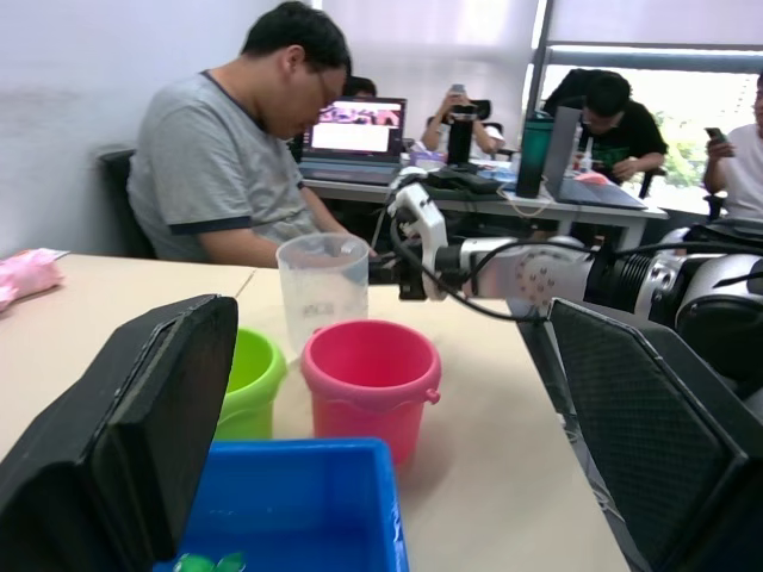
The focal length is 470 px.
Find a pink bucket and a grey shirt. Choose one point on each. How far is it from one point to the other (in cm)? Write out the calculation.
Pink bucket: pixel (385, 393), depth: about 32.8 cm
Grey shirt: pixel (208, 173), depth: about 84.0 cm
Offset in the image plane: about 41.6 cm
Depth offset = 84.0 - 32.8 = 51.2 cm
Total distance = sqrt(offset in the image plane^2 + depth offset^2) = sqrt(41.6^2 + 51.2^2) = 66.0 cm
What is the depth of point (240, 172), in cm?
88.9
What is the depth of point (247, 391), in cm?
31.9
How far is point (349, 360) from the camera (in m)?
0.41
